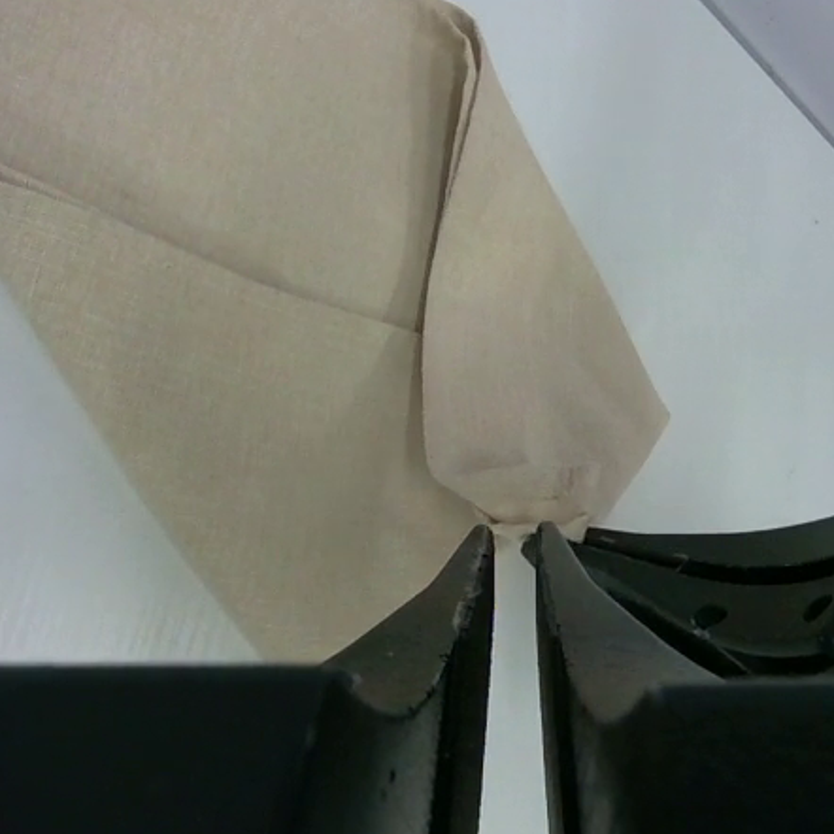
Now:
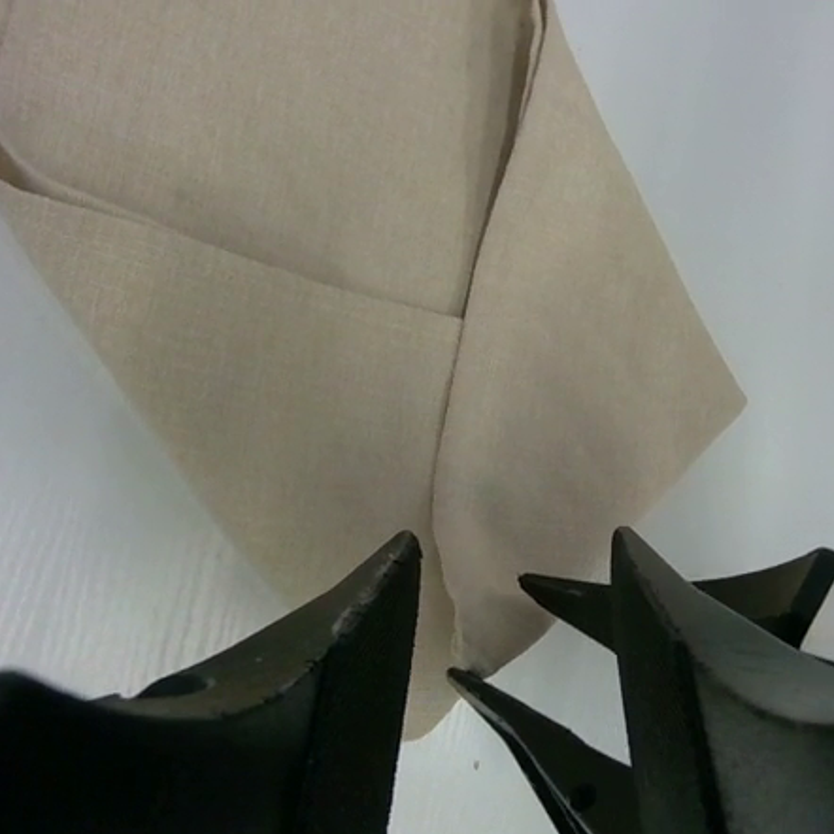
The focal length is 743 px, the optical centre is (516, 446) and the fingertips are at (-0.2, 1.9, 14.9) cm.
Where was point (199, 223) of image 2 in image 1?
[142, 220]
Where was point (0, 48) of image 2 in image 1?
out of view
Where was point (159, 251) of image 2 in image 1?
[100, 236]
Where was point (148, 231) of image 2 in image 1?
[90, 216]
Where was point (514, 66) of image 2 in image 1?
[450, 103]
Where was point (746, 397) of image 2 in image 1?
[669, 412]
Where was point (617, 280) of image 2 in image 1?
[561, 293]
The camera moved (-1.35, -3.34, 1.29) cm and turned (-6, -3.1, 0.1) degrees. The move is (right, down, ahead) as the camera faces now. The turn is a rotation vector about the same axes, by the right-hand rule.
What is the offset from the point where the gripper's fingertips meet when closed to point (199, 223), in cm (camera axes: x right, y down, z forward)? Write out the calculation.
Same point in image 1: (142, 220)
Lens distortion: small
With the camera's turn undone = (142, 220) rotated by (6, 3.1, -0.1) degrees = (178, 140)
Disparity in y = 140 - 223 = -83 px
Pixels from centre = 140 - 446 = -306 px
Depth = (focal length * move down - pixels from centre * move ahead) / disparity = (743 * (-3.34) - (-306) * 1.29) / (-83) = (-2481.62 - (-394.74)) / (-83) = -2086.88 / (-83) = 25.1 cm
Right of the camera = (x - centre x) * depth / focal length = (199 - 516) * 25.1 / 743 = -10.7 cm
Down from the camera = (y - centre y) * depth / focal length = (223 - 446) * 25.1 / 743 = -7.5 cm
Offset = (right, down, depth) - fingertips = (-10.7, -7.5, 25.1) - (-0.2, 1.9, 14.9) = (-10.5, -9.4, 10.2) cm
Between the fingers? no
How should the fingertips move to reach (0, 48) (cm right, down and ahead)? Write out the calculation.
Same point in image 1: out of view, so can't triangulate
Depth ≈ 21.1 cm
Right of the camera ≈ -14.9 cm
Down from the camera ≈ -11.5 cm
Offset = (right, down, depth) - fingertips = (-14.9, -11.5, 21.1) - (-0.2, 1.9, 14.9) = (-14.7, -13.4, 6.2) cm
Between the fingers? no
